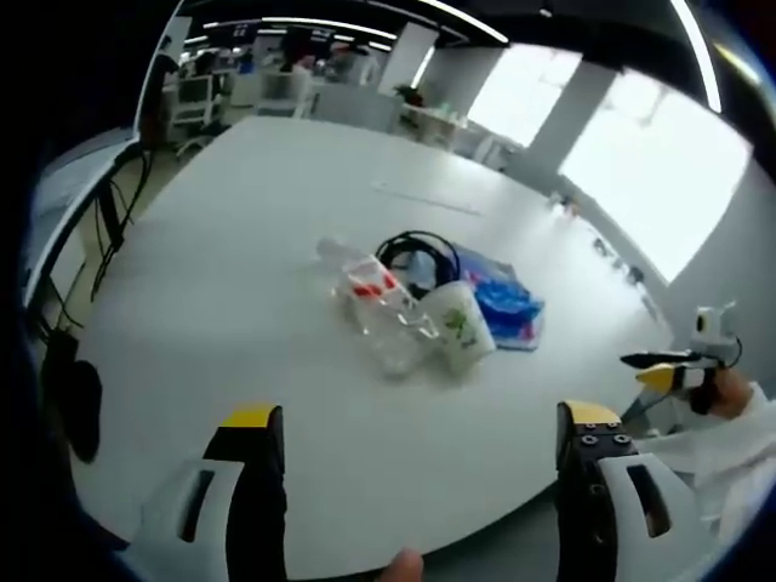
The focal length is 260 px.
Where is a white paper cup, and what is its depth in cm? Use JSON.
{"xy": [451, 306], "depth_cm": 25.9}
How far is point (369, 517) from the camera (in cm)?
14.9
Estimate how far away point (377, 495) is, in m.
0.17
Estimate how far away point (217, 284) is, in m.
0.23
